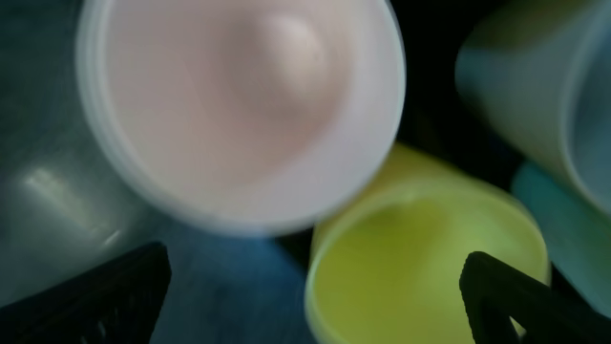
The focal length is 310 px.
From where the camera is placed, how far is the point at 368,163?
9.5cm

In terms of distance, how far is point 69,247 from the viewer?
0.197m

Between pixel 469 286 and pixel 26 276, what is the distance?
25.8 centimetres

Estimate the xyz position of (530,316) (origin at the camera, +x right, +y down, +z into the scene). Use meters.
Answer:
(0.052, 0.032, 0.069)

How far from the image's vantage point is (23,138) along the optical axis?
173 millimetres

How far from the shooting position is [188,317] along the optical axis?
0.712 feet

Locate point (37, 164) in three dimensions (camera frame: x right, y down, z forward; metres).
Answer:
(-0.152, -0.005, 0.178)

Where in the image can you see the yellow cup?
(431, 263)

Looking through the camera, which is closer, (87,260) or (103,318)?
(103,318)

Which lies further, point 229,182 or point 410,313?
point 410,313

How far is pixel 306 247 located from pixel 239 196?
0.378 ft

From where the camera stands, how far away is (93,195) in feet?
0.609

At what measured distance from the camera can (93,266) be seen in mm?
202

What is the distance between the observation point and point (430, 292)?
0.423ft

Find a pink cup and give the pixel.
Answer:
(239, 105)

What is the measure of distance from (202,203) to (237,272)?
12.7 centimetres

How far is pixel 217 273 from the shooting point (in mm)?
205

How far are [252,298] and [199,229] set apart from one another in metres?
0.062

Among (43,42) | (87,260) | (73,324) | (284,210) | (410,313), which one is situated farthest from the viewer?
(87,260)
